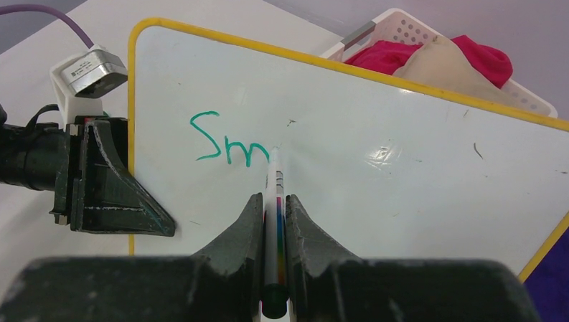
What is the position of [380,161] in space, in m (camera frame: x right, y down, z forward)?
(0.068, 0.001, 0.221)

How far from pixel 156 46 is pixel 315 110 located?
0.420 feet

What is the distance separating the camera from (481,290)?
32 millimetres

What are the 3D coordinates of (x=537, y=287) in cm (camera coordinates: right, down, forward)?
(31.3, 15.6, 38.3)

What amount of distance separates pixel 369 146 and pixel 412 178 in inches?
1.69

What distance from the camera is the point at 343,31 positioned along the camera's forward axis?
600 mm

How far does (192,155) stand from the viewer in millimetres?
256

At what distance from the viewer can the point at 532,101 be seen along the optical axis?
1.490ft

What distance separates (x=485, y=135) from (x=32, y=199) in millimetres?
502

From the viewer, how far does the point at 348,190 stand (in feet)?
0.756

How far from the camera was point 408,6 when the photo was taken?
513mm

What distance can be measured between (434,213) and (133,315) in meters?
0.241

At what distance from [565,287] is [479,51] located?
327 millimetres

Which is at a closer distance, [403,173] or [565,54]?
[403,173]

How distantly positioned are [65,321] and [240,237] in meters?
0.063

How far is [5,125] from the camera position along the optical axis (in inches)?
10.44

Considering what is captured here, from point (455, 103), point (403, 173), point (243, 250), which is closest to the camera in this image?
point (243, 250)

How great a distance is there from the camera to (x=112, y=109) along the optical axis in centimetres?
47.0

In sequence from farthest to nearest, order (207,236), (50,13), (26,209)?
(50,13) → (26,209) → (207,236)

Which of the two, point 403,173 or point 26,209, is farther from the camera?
point 26,209

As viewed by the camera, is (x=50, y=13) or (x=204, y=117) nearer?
(x=204, y=117)

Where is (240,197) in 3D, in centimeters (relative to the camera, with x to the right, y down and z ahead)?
(-3.6, 3.1, 25.8)

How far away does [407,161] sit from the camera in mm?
222
